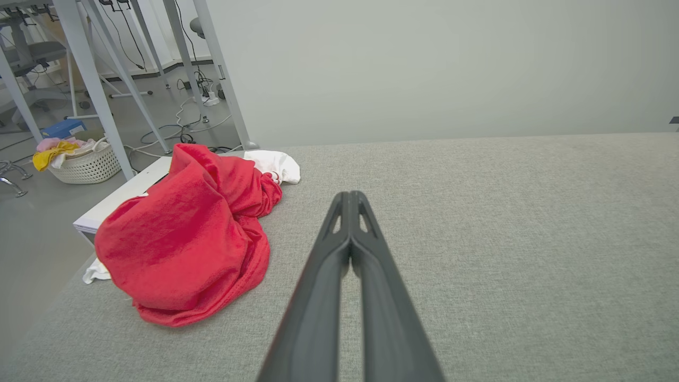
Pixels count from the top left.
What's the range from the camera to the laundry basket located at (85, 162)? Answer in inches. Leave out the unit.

40.5

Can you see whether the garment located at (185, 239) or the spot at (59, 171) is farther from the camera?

spot at (59, 171)

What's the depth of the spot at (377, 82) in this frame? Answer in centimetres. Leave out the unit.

62.3

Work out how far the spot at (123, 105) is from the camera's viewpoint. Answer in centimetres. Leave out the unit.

201.9

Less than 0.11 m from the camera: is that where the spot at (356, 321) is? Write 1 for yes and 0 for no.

0

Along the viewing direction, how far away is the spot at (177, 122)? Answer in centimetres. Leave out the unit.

160.2

